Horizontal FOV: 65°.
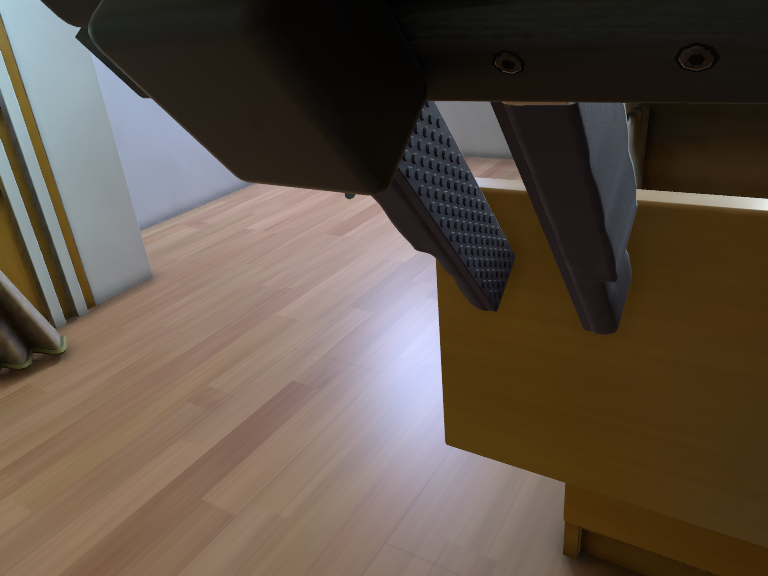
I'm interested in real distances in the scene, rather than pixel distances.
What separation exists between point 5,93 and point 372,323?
0.829 metres

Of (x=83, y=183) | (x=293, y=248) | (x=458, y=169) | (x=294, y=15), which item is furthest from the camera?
(x=293, y=248)

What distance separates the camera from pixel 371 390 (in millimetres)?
1009

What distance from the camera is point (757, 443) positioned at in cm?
23.1

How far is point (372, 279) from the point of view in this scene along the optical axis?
1.407 metres

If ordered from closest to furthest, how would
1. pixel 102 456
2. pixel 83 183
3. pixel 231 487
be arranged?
pixel 231 487, pixel 102 456, pixel 83 183

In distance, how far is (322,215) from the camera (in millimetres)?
1861

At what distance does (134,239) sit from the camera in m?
1.465

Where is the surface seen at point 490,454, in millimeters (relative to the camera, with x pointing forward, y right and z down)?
(306, 54, 84)

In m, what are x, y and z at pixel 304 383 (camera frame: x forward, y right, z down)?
(1.045, -0.137, 0.165)

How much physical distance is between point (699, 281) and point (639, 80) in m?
0.161

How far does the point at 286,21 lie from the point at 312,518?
778 mm

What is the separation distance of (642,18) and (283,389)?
1005 millimetres

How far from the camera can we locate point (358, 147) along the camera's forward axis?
8.2 cm

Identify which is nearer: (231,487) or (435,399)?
(231,487)

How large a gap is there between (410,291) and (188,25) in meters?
1.268

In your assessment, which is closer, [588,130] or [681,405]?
[588,130]

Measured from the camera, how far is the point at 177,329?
4.149 ft

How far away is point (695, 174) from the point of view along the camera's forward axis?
519 millimetres

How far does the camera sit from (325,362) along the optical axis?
110.0 cm

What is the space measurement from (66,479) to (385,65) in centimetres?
96.6

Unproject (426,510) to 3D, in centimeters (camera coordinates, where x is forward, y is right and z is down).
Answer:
(76.5, 5.4, 28.2)

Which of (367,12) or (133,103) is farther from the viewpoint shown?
(133,103)
